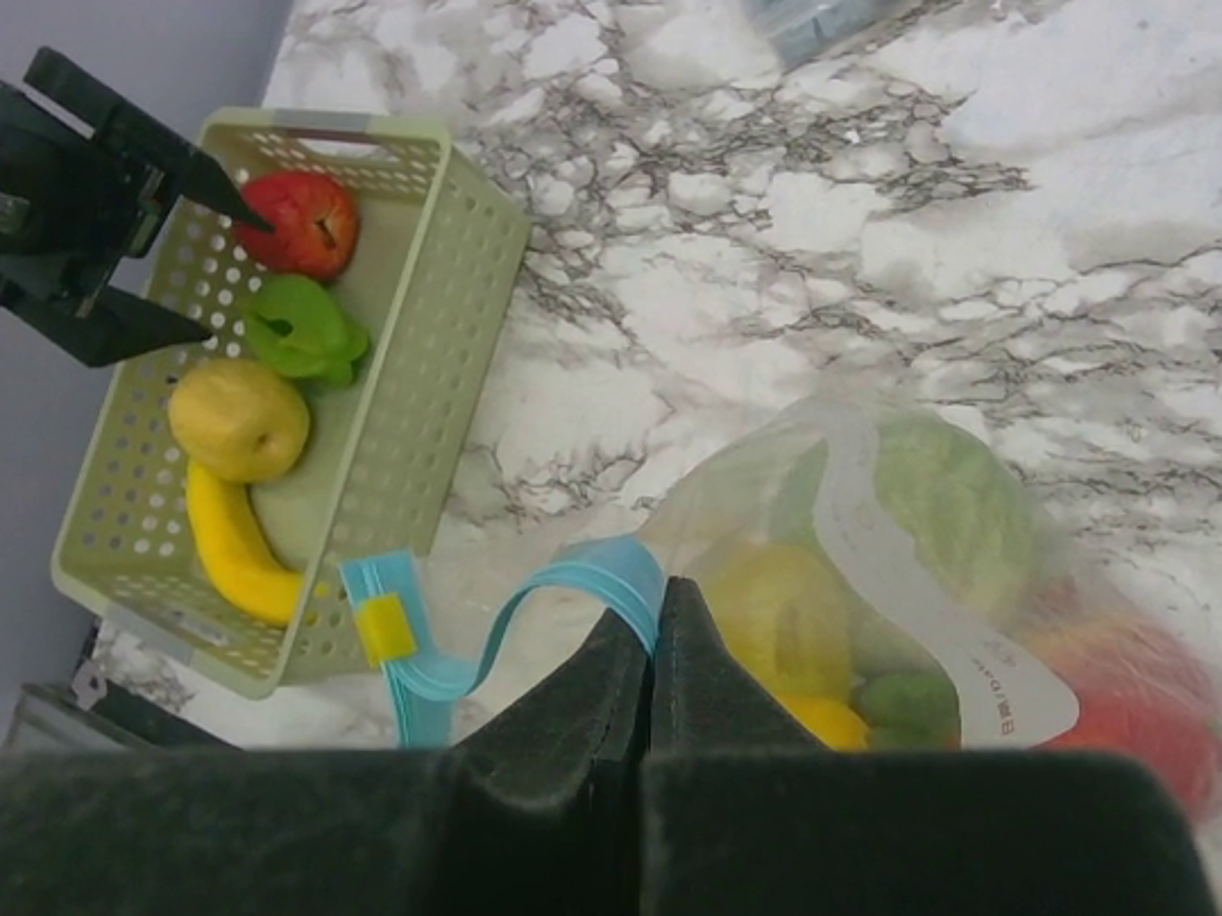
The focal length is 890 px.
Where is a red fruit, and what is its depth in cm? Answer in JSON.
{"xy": [309, 207], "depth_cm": 52.1}
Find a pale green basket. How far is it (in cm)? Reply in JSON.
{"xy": [445, 239], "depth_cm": 44.2}
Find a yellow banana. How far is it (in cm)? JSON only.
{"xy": [252, 581], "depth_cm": 49.9}
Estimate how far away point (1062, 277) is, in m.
0.375
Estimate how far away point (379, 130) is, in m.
0.455
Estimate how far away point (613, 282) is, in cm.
47.5
